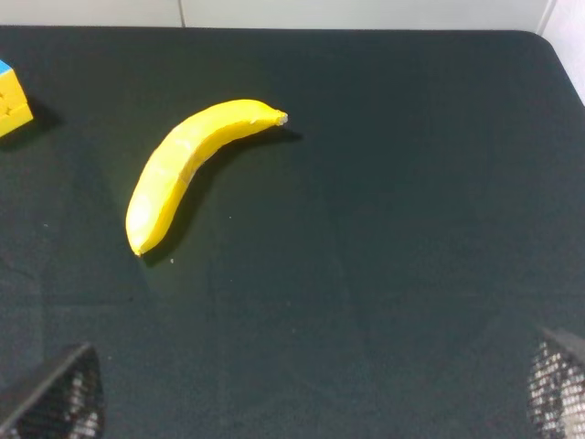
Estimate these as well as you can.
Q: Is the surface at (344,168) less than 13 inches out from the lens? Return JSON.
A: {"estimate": false}
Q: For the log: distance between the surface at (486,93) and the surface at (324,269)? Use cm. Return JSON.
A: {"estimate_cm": 28.5}
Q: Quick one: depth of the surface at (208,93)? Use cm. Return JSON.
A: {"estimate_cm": 55.8}
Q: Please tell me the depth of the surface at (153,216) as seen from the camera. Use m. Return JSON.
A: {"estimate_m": 0.424}
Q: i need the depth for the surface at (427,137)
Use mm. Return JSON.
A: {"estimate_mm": 532}
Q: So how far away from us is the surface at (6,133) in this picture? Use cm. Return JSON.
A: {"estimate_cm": 50.6}
